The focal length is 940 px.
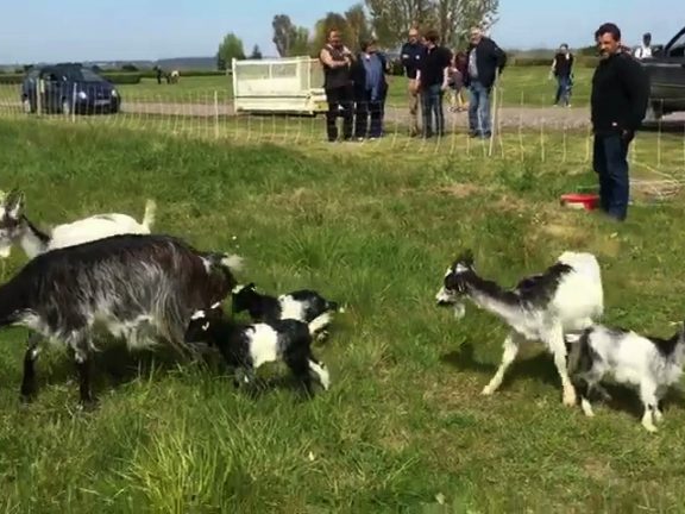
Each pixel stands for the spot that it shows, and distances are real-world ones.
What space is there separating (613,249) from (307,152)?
823 centimetres

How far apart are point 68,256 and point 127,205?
235 inches

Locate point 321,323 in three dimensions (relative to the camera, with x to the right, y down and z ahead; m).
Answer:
(-0.15, 0.46, 6.53)

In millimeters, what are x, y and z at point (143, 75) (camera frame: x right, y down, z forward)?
(-13462, -12258, 63057)

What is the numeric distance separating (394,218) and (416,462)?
18.7ft

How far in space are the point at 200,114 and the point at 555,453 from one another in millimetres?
23147

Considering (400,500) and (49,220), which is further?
(49,220)

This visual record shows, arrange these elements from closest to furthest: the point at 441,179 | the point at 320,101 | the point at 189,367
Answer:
1. the point at 189,367
2. the point at 441,179
3. the point at 320,101

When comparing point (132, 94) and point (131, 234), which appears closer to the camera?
point (131, 234)

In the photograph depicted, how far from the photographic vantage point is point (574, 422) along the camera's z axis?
5394 mm

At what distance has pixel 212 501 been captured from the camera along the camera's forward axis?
4.19m

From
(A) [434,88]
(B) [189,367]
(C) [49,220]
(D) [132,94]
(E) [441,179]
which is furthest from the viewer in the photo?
(D) [132,94]

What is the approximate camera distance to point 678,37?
18.3m

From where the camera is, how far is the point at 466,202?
1110 centimetres

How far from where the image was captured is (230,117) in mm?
26680

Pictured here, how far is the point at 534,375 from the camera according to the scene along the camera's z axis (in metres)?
6.11

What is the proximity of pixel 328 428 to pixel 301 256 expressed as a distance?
329 centimetres

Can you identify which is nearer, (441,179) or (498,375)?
(498,375)

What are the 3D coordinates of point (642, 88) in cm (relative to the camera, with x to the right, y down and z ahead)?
(301, -169, 951)

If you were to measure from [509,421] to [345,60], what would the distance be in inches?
520

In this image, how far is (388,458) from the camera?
4.87 m

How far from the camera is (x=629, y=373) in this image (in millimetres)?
5424

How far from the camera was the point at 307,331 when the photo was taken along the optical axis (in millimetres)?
5645
